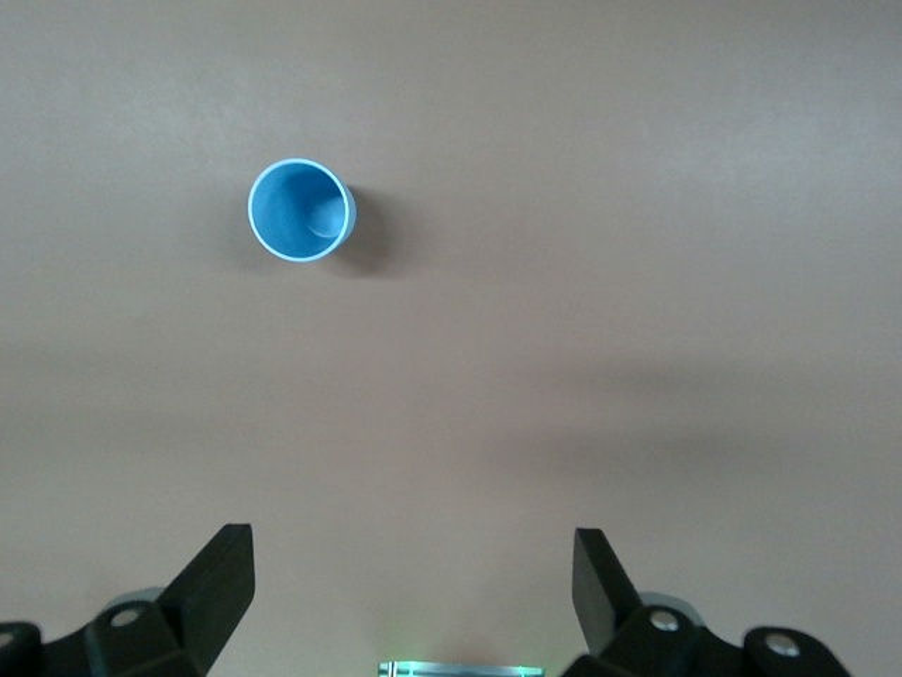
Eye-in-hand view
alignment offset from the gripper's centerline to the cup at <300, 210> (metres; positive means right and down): (-0.129, -0.140)
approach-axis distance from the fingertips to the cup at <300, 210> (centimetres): 36.2
